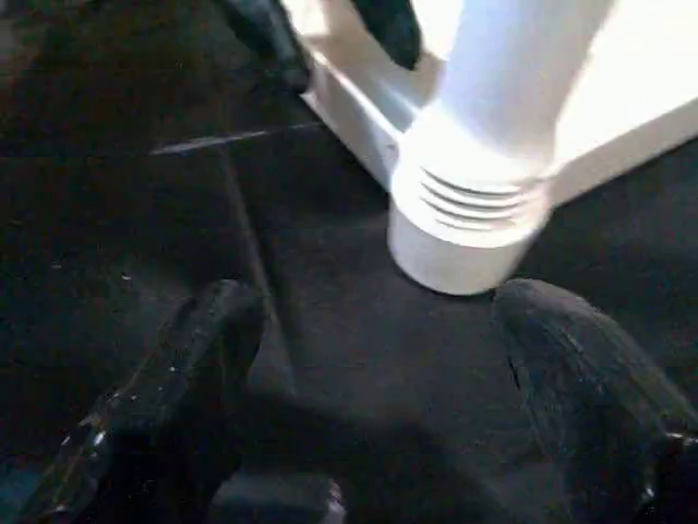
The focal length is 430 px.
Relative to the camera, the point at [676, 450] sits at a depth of 5.5 centimeters.
